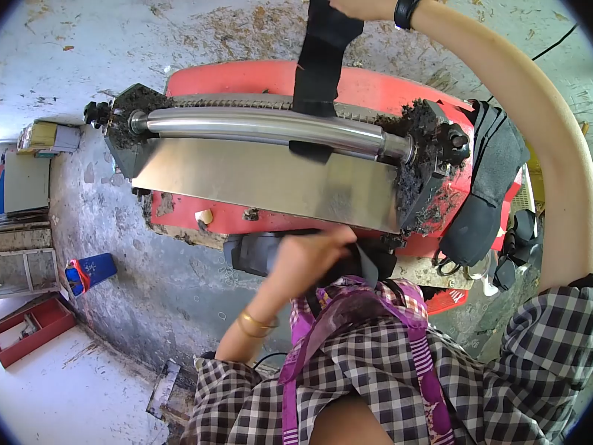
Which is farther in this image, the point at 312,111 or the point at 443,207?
the point at 312,111

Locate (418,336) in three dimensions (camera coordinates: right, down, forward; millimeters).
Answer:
(129, 121, 194)

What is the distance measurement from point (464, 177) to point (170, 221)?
67.4 centimetres

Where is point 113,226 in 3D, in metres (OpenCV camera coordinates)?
(-1.467, 0.030, 1.398)

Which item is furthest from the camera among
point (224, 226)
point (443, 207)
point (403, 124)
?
point (224, 226)

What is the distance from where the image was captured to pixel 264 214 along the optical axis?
1.779 feet

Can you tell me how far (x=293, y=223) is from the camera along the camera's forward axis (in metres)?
0.536

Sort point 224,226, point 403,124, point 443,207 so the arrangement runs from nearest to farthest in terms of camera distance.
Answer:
point 443,207 → point 403,124 → point 224,226

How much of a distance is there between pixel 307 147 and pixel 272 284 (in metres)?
0.200

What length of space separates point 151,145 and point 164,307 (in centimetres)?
149.7

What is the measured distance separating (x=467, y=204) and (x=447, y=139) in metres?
0.139

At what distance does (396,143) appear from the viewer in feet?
0.891

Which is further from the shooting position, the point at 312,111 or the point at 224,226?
the point at 224,226

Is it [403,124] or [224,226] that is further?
[224,226]

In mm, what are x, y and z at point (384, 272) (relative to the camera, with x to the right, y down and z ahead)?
(213, 122, 516)

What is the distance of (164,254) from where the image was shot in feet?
4.517

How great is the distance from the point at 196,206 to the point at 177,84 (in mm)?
373

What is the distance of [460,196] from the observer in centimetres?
24.0

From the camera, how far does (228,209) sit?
1.793 feet

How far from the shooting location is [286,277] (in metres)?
0.293

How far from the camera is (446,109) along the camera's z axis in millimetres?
234

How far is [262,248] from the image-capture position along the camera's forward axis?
0.510m

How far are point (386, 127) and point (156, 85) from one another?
121.5cm
